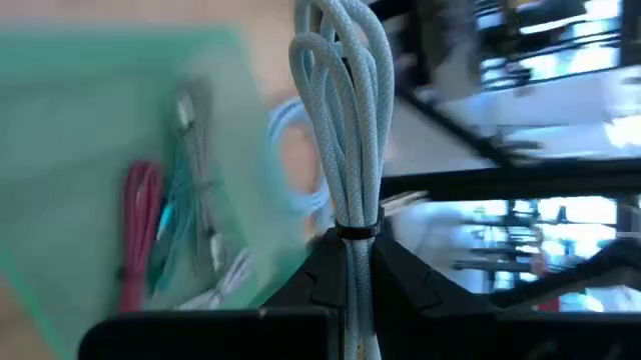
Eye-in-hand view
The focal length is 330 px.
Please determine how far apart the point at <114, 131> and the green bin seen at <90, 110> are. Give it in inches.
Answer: Close to 0.8 inches.
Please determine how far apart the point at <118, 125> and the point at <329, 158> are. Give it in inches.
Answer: Close to 8.2 inches.
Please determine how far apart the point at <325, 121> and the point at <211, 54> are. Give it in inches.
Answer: Close to 10.2 inches.
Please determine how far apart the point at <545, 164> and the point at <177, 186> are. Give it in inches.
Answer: Close to 16.3 inches.
